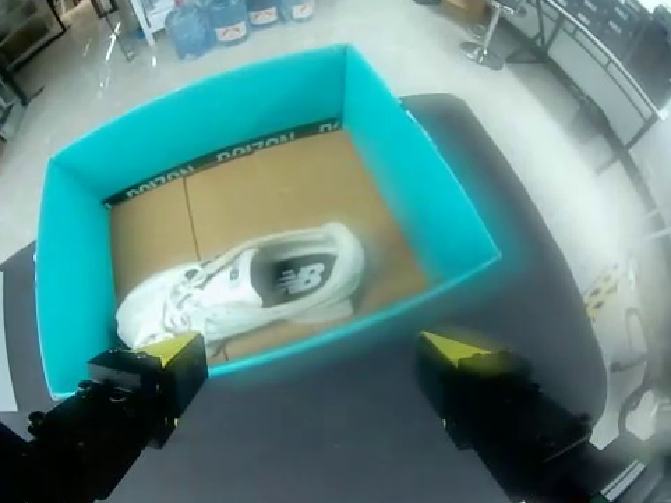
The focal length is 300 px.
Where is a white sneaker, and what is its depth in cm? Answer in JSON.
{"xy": [300, 276], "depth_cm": 29.5}
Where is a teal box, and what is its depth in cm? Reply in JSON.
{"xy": [250, 102], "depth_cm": 33.1}
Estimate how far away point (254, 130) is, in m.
0.377
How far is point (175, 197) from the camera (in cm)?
39.1
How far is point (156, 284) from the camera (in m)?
0.288
